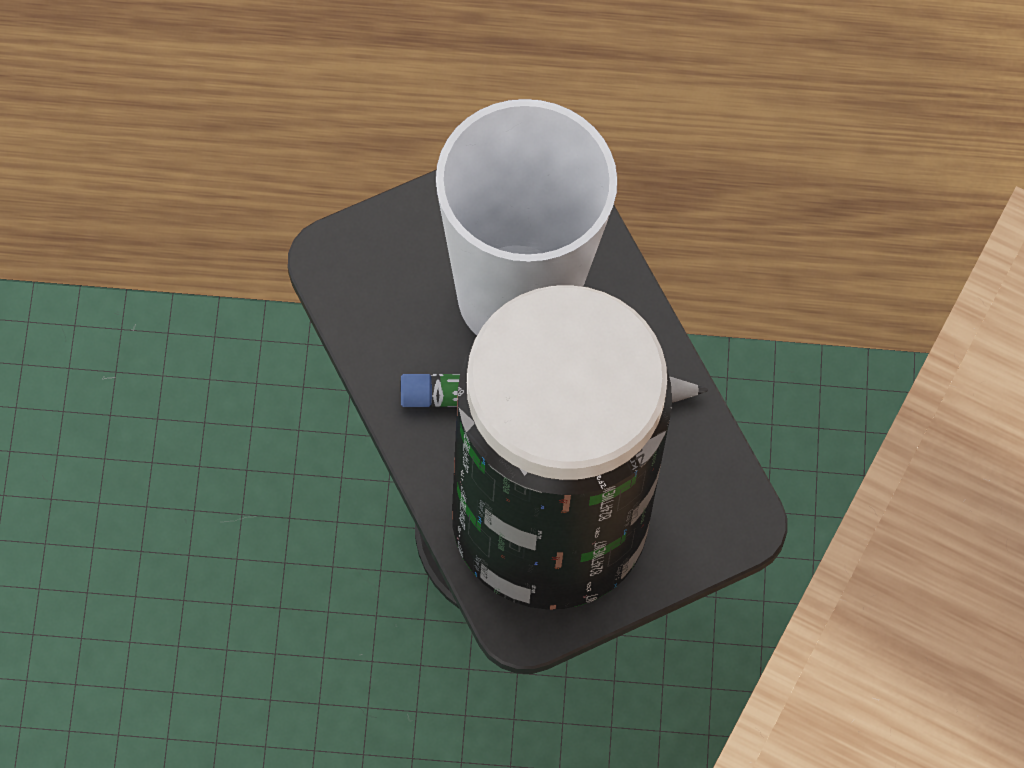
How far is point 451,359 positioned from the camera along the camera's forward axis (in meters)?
1.445

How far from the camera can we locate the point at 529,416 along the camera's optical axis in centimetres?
126.9

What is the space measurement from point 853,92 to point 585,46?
0.193 m

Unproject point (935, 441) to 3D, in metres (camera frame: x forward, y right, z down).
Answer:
(1.118, 0.138, 0.019)

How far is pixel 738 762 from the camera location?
107.2 centimetres

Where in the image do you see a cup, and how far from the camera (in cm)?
(522, 202), 143.2 cm

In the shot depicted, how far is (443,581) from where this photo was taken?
157.2cm

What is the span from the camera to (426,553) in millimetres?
1577

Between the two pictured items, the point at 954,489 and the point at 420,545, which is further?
the point at 420,545

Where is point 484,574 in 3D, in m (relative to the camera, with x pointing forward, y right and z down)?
(1.388, -0.011, 0.077)

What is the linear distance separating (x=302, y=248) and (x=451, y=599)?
200 mm

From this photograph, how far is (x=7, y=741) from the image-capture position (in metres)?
1.543

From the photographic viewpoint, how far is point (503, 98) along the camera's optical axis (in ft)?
7.932

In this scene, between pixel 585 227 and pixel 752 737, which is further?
pixel 585 227

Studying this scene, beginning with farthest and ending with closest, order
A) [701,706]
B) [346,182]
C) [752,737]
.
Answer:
1. [346,182]
2. [701,706]
3. [752,737]

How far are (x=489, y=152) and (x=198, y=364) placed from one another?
28.0 centimetres

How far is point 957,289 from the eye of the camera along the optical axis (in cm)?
237.0

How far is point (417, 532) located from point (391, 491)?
27 mm
